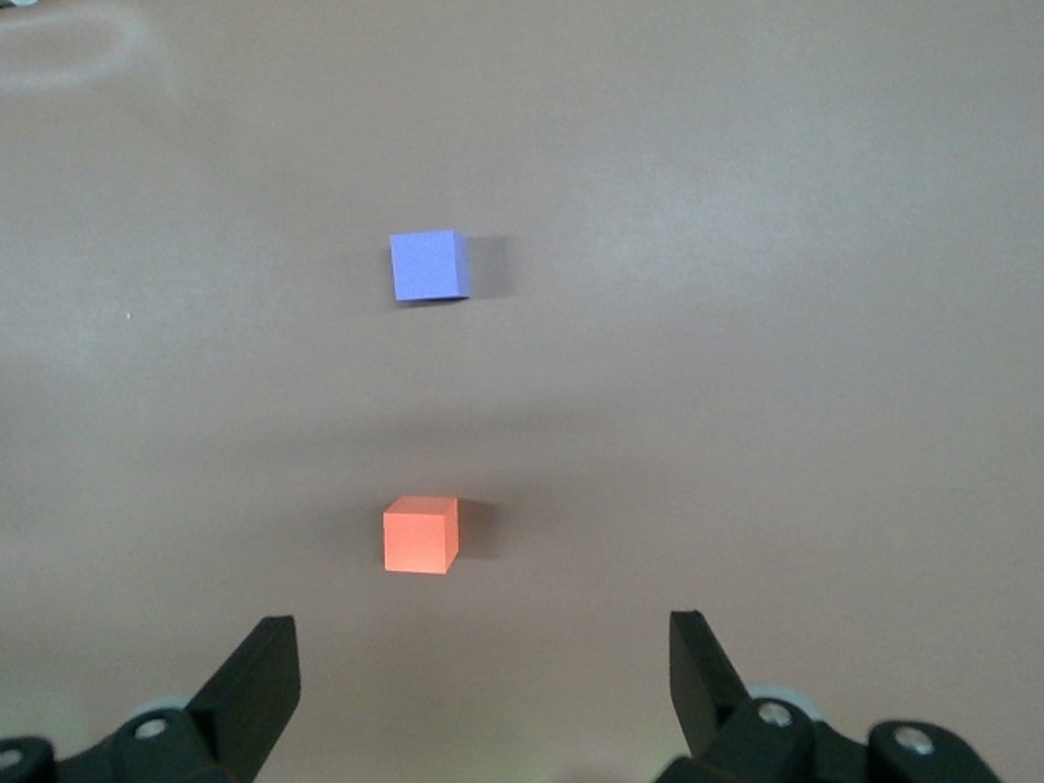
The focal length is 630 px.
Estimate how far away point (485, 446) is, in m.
0.661
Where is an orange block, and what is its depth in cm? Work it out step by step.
Location: (421, 529)
Edges: (420, 496), (420, 571)
Apparent size = 571 - 496 = 75 px
Actual size ~ 7.6 cm
Depth = focal length * actual size / apparent size = 630 * 7.6 / 75 = 63.8 cm
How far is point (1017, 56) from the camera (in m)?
0.554
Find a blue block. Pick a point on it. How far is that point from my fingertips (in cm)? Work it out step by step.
Where the fingertips would meet: at (484, 623), depth ~ 16.4 cm
Blue block: at (429, 261), depth ~ 58.4 cm
Forward = object depth - fingertip depth = 58.4 - 16.4 = 42.0 cm
Right of the fingertips ~ -7.8 cm
Down from the fingertips ~ -18.2 cm
Distance = sqrt(forward**2 + right**2 + down**2) = sqrt(42.0**2 + (-7.8)**2 + (-18.2)**2) = 46.4 cm
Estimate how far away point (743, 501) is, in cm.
63.7
